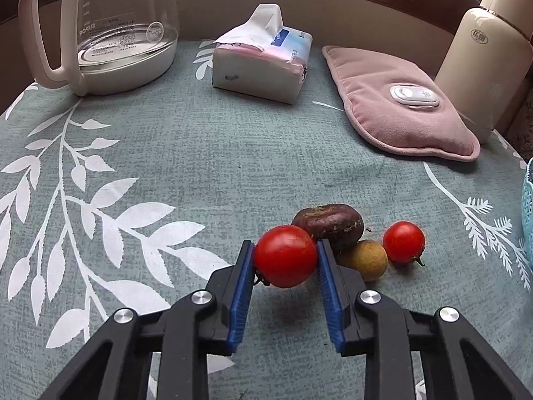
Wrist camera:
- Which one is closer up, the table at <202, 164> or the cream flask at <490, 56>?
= table
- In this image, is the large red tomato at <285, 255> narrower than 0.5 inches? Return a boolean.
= false
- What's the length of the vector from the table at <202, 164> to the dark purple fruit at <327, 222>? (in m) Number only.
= 0.098
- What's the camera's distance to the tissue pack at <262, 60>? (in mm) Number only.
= 233
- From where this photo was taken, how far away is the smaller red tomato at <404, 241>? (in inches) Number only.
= 5.7
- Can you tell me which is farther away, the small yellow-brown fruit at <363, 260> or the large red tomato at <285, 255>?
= small yellow-brown fruit
